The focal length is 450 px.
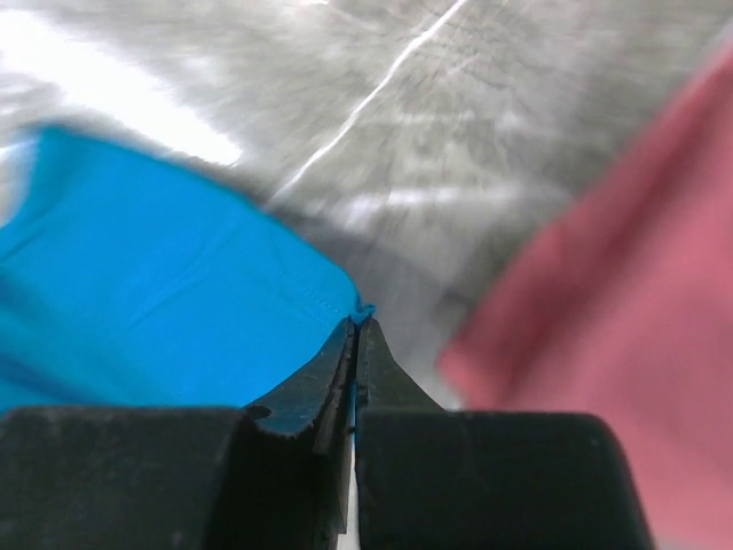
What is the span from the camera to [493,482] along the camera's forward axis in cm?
3.1

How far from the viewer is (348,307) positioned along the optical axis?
0.195 m

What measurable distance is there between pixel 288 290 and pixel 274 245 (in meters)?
0.020

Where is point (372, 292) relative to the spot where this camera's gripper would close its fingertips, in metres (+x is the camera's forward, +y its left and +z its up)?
(0.050, -0.004, 0.010)

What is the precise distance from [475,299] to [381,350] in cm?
9.5

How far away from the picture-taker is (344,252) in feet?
0.627

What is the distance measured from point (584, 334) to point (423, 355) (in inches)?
3.12

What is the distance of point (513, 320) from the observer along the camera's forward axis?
169 millimetres

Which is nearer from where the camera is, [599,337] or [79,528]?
[79,528]

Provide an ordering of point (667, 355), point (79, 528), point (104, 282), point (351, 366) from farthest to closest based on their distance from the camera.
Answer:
1. point (104, 282)
2. point (667, 355)
3. point (351, 366)
4. point (79, 528)

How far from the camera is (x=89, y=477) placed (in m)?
0.031

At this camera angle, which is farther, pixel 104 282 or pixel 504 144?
pixel 104 282

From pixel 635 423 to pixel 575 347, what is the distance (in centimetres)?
3.8

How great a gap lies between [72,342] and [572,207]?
226 millimetres

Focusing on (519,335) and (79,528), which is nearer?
(79,528)

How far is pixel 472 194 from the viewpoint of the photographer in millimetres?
176

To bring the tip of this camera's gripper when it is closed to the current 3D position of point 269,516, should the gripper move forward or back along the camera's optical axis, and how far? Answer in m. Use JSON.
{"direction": "back", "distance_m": 0.105}

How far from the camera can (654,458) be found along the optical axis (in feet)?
0.549

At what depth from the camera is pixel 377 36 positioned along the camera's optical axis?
153 millimetres

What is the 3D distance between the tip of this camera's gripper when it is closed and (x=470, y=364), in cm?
5.7

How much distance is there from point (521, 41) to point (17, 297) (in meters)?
0.237

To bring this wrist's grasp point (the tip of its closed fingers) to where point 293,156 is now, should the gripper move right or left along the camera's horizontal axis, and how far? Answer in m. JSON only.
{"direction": "left", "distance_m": 0.026}

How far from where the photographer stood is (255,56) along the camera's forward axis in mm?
158

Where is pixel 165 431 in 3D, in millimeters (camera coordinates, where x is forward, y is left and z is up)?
(33, 16, -12)

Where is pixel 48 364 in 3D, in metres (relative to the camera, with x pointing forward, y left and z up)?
(0.218, 0.160, -0.045)

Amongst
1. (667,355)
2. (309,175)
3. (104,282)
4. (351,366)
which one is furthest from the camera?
(104,282)

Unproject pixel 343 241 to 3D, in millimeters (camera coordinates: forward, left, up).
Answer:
(189, 14, 13)
